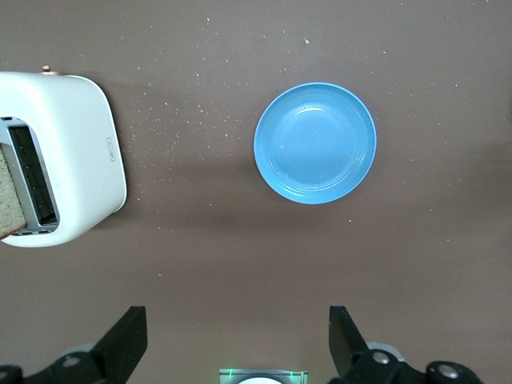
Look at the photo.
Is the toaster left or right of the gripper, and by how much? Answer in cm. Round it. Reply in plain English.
To be in line with the toaster, the fingertips should slide 23cm left.
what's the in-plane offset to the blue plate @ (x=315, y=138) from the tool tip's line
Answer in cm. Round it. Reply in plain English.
Centering the claw on the blue plate means moving it 10cm right and 13cm up.
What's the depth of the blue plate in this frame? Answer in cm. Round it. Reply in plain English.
The camera is separated from the blue plate by 51cm.
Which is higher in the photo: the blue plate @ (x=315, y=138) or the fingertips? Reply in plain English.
The blue plate @ (x=315, y=138) is higher in the photo.
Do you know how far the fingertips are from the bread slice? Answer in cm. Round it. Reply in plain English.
The gap between the jaw tips and the bread slice is about 37cm.
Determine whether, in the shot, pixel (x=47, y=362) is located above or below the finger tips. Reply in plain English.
Pixel (x=47, y=362) appears below the finger tips in the shot.
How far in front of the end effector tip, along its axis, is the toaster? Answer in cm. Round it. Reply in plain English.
The remaining forward travel before the fingers are even with the toaster is 22cm.
